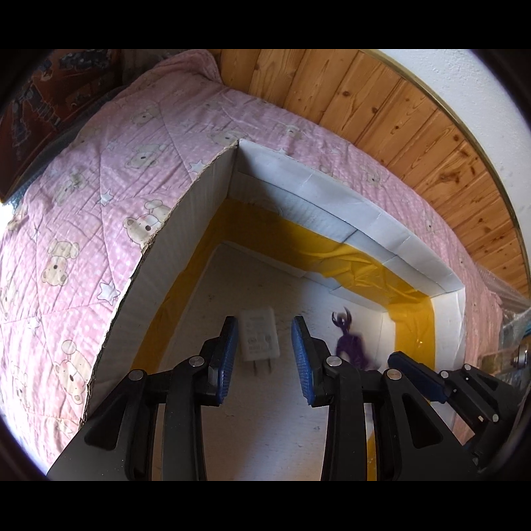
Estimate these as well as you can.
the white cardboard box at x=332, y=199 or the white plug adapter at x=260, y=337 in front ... white cardboard box
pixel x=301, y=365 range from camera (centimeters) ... 8.6
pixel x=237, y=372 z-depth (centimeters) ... 16.4
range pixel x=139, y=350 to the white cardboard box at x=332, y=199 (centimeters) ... 13.1
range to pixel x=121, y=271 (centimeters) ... 16.8
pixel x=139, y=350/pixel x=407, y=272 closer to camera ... pixel x=139, y=350
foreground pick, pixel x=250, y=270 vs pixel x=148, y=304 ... pixel x=148, y=304
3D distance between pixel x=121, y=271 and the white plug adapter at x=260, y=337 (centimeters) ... 14.7
